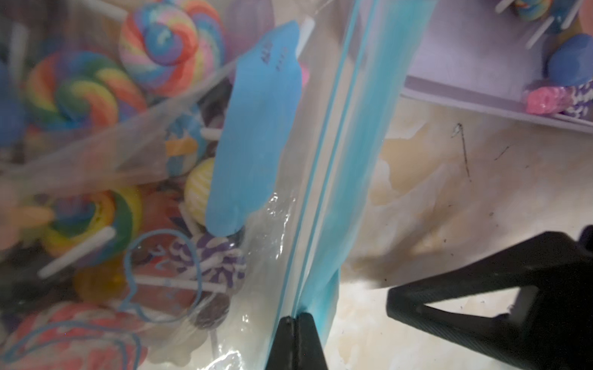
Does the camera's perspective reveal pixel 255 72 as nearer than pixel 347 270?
Yes

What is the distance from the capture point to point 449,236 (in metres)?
0.15

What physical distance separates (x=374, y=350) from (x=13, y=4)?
19.6cm

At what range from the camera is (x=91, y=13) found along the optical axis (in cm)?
6.2

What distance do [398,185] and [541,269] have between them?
6.4 centimetres

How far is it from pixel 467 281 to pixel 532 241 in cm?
3.5

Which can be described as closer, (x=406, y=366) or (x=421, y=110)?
(x=421, y=110)

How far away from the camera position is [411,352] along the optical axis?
0.16 m

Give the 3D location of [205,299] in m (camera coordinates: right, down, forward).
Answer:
(-0.031, 0.036, 0.084)

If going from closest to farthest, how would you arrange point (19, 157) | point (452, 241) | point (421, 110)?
1. point (19, 157)
2. point (421, 110)
3. point (452, 241)

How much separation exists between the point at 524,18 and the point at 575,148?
0.11 meters

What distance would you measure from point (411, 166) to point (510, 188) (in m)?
0.09

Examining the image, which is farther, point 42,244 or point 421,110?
point 421,110

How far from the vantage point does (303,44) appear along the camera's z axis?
0.09 meters

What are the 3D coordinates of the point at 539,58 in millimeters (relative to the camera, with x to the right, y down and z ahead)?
(128, -63, 138)

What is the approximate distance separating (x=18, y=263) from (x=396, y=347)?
17.8 cm

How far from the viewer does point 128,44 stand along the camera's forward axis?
62mm

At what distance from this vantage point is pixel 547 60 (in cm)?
14.0

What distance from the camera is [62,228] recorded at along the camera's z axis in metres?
0.06

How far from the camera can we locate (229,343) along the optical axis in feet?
0.32

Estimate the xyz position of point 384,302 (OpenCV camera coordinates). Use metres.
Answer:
(0.049, 0.062, 0.142)

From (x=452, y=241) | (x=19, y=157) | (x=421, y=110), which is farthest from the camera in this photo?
(x=452, y=241)

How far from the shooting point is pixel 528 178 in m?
0.17
